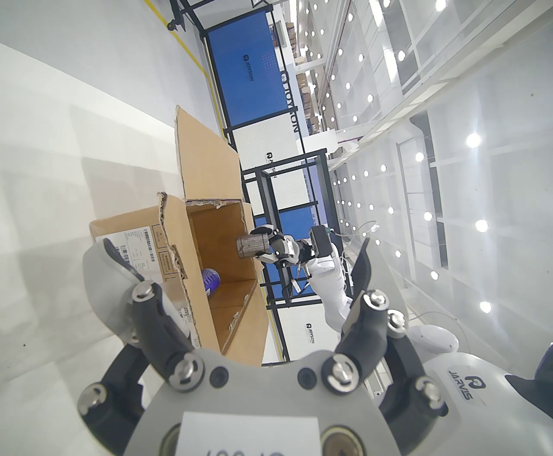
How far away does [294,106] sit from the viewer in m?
2.99

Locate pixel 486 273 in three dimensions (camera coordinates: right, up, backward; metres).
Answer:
(4.102, -0.777, -3.535)

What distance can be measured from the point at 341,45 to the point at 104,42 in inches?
221.76

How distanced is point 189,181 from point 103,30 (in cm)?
181.2

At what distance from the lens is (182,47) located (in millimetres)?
2303

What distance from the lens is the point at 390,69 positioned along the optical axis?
3.94m

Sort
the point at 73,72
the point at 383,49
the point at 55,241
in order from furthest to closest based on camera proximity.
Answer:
1. the point at 383,49
2. the point at 73,72
3. the point at 55,241

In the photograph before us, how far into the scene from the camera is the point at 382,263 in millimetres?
100

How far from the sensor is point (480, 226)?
138.64 inches

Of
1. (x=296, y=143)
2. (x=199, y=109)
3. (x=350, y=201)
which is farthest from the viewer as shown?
(x=350, y=201)

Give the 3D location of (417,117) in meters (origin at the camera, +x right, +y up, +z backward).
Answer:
(3.319, 2.472, -4.258)

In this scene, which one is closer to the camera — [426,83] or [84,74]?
[84,74]

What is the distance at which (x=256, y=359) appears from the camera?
40.6 centimetres

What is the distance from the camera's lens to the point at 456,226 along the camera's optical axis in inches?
154.86

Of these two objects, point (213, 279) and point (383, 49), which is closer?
point (213, 279)

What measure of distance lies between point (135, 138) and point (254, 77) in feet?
10.89

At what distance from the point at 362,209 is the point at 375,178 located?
0.99 meters

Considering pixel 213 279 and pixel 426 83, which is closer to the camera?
pixel 213 279

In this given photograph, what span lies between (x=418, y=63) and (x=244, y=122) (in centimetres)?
355.2

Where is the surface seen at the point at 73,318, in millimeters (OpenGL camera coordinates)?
(-239, -109, -245)

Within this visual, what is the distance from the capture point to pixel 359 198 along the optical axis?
6322 millimetres

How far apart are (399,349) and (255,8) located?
4.25 meters

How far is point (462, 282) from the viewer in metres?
3.96
